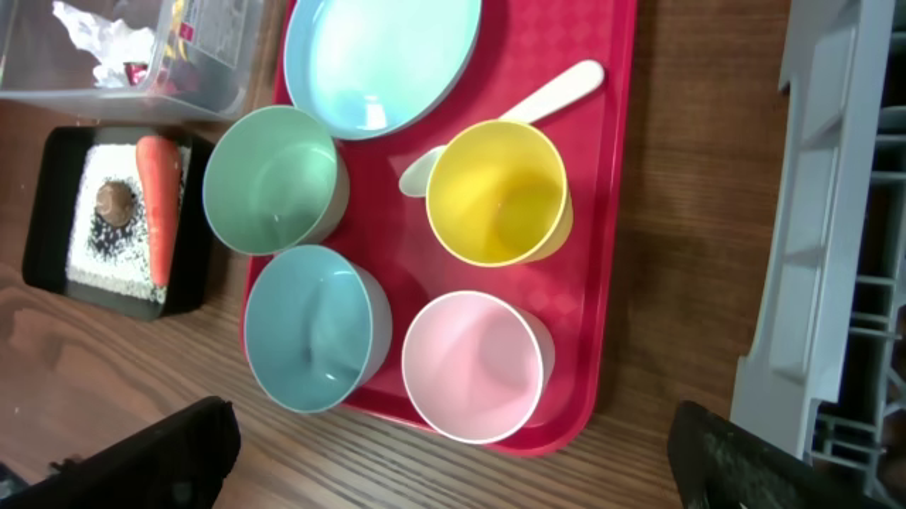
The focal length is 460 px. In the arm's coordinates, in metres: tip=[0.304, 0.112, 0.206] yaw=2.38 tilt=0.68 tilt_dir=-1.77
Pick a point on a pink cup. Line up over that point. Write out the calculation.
Pink cup: pixel (479, 345)
Going straight down, the gripper lands at: (582, 349)
Error right in the image ≈ -0.066 m
Error up in the image ≈ 0.001 m
Image right, in the arm's axes = (cos(yaw), sin(yaw)) = (cos(2.38), sin(2.38)) = (-0.724, 0.690)
Image up, in the arm's axes = (-sin(yaw), cos(yaw)) = (-0.690, -0.724)
Move = error right × image right + error up × image up = -0.066 × (-0.724, 0.690) + 0.001 × (-0.690, -0.724) = (0.047, -0.046) m
Goal = tip + move = (0.304, 0.112) + (0.047, -0.046) = (0.351, 0.066) m
Distance to move = √(0.047² + (-0.046)²) = 0.066 m
Lined up before moving (within 0.02 m)? 0.066 ≥ 0.02, so no
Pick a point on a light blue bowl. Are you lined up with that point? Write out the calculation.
Light blue bowl: pixel (319, 327)
Going straight down, the gripper lands at: (582, 349)
Error right in the image ≈ -0.212 m
Error up in the image ≈ 0.011 m
Image right, in the arm's axes = (cos(yaw), sin(yaw)) = (cos(2.38), sin(2.38)) = (-0.724, 0.690)
Image up, in the arm's axes = (-sin(yaw), cos(yaw)) = (-0.690, -0.724)
Move = error right × image right + error up × image up = -0.212 × (-0.724, 0.690) + 0.011 × (-0.690, -0.724) = (0.146, -0.154) m
Goal = tip + move = (0.304, 0.112) + (0.146, -0.154) = (0.450, -0.042) m
Distance to move = √(0.146² + (-0.154)²) = 0.212 m
Lined up (within 0.02 m)? 0.212 ≥ 0.02, so no
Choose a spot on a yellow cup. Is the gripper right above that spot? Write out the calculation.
Yellow cup: pixel (499, 202)
Going straight down, the gripper lands at: (582, 349)
Error right in the image ≈ -0.051 m
Error up in the image ≈ 0.097 m
Image right, in the arm's axes = (cos(yaw), sin(yaw)) = (cos(2.38), sin(2.38)) = (-0.724, 0.690)
Image up, in the arm's axes = (-sin(yaw), cos(yaw)) = (-0.690, -0.724)
Move = error right × image right + error up × image up = -0.051 × (-0.724, 0.690) + 0.097 × (-0.690, -0.724) = (-0.030, -0.105) m
Goal = tip + move = (0.304, 0.112) + (-0.030, -0.105) = (0.274, 0.007) m
Distance to move = √((-0.030)² + (-0.105)²) = 0.109 m
Lined up (within 0.02 m)? 0.109 ≥ 0.02, so no
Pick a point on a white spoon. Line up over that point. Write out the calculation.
White spoon: pixel (576, 82)
Going straight down, the gripper lands at: (582, 349)
Error right in the image ≈ 0.003 m
Error up in the image ≈ 0.172 m
Image right, in the arm's axes = (cos(yaw), sin(yaw)) = (cos(2.38), sin(2.38)) = (-0.724, 0.690)
Image up, in the arm's axes = (-sin(yaw), cos(yaw)) = (-0.690, -0.724)
Move = error right × image right + error up × image up = 0.003 × (-0.724, 0.690) + 0.172 × (-0.690, -0.724) = (-0.121, -0.122) m
Goal = tip + move = (0.304, 0.112) + (-0.121, -0.122) = (0.183, -0.010) m
Distance to move = √((-0.121)² + (-0.122)²) = 0.172 m
Lined up before moving (within 0.02 m)? 0.172 ≥ 0.02, so no
